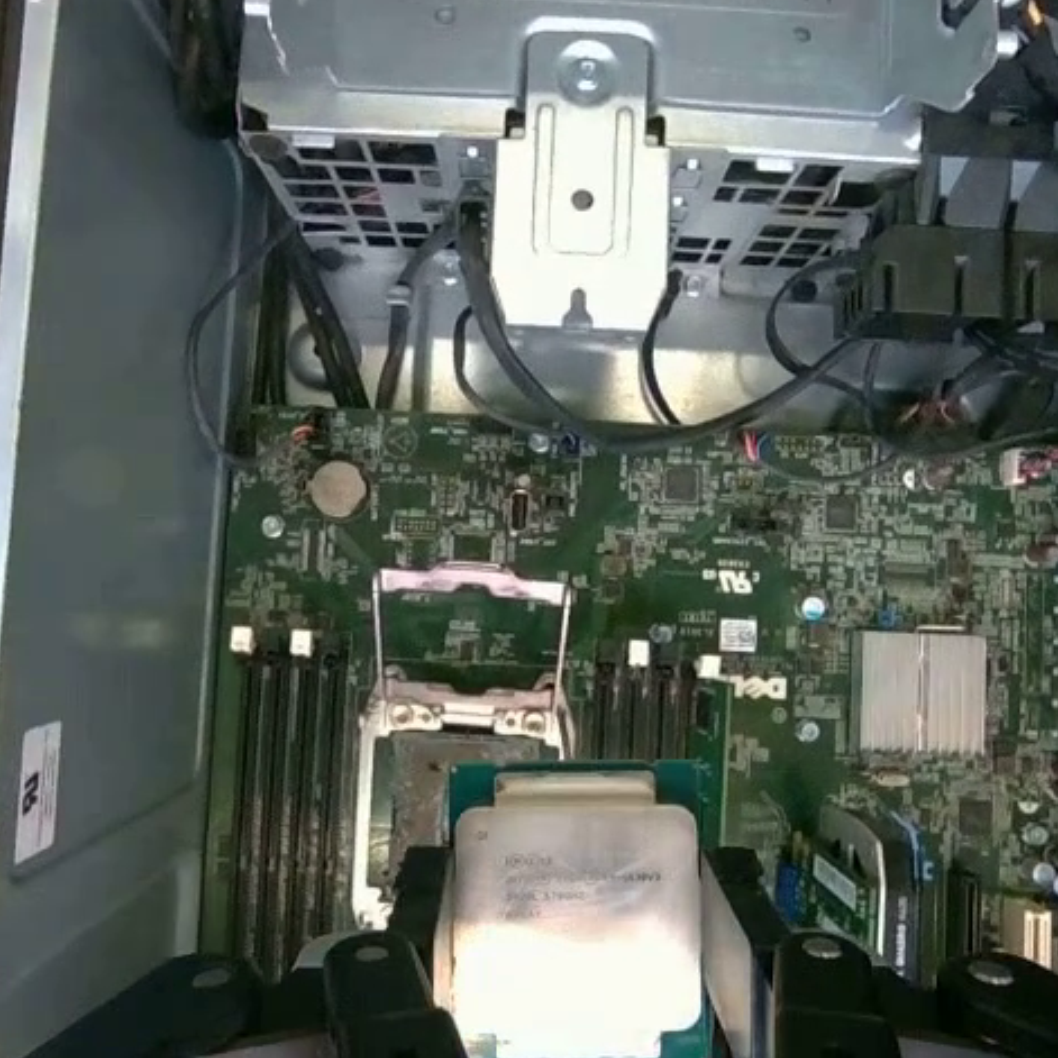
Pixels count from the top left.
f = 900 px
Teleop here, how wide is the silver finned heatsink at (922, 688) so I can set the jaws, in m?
0.046 m.

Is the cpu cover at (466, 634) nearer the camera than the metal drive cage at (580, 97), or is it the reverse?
The metal drive cage.

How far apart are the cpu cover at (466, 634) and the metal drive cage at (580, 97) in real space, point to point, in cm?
17.6 cm.

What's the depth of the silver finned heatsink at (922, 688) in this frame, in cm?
30.7 cm.

